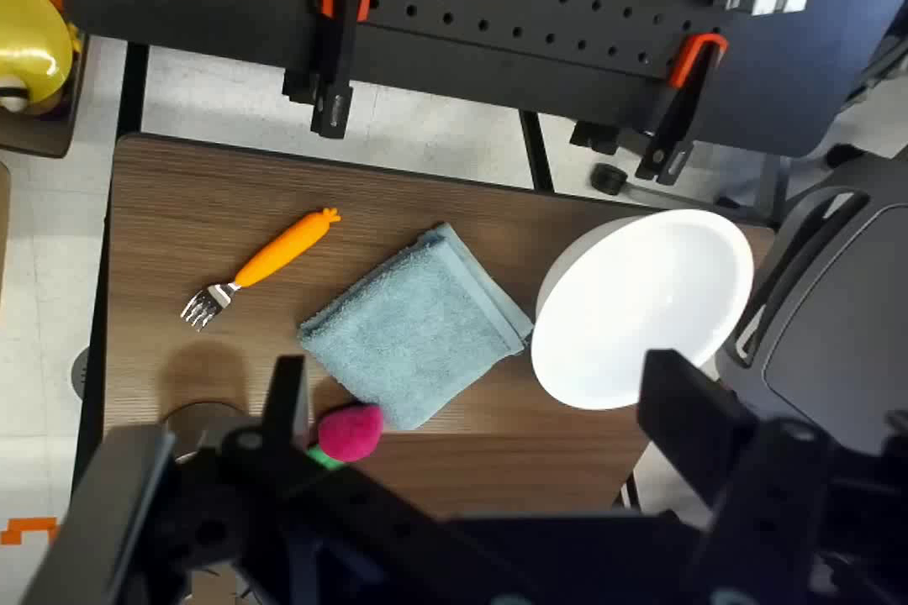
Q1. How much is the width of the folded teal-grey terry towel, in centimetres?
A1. 17.2 centimeters

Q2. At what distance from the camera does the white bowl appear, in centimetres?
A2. 61.1 centimeters

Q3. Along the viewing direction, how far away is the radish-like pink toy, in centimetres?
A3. 59.7 centimeters

